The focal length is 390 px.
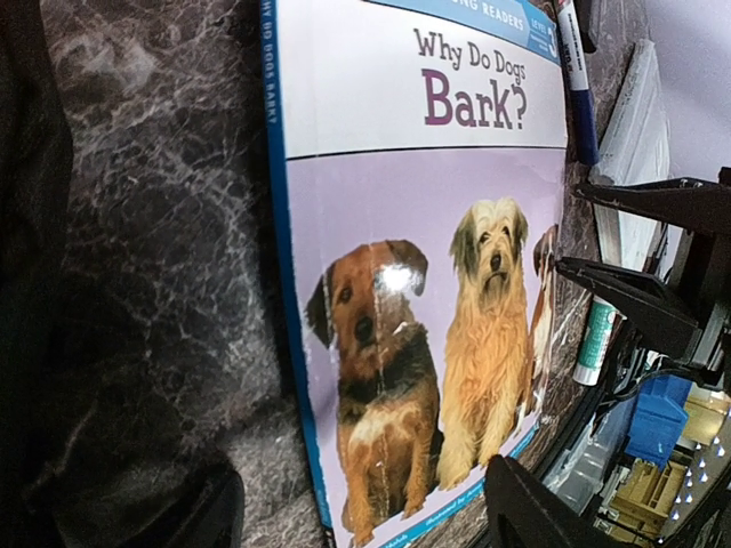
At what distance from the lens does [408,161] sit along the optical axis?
0.10m

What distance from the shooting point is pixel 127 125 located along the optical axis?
6.4 centimetres

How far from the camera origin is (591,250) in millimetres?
226

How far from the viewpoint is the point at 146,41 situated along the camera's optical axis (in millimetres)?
61

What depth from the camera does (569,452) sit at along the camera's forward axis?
1.011 ft

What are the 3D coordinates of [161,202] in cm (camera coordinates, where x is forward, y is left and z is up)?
(7.2, 3.9, 1.5)

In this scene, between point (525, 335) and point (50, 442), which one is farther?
point (525, 335)

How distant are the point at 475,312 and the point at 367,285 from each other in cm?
5.3

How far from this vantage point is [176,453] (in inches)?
3.31

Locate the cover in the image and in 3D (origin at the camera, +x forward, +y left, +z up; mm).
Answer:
(400,297), at (111, -13, -6)

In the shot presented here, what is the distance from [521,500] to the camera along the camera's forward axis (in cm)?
6.8

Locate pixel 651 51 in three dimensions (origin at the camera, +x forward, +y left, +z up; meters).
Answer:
(0.244, -0.269, 0.203)

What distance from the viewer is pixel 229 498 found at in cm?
8.0

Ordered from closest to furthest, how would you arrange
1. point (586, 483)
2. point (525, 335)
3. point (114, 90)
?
point (114, 90) < point (525, 335) < point (586, 483)

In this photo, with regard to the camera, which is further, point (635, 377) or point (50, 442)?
point (635, 377)

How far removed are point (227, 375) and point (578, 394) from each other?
12.00 inches

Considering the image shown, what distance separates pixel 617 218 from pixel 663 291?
0.07m

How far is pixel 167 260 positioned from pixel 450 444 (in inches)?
4.99
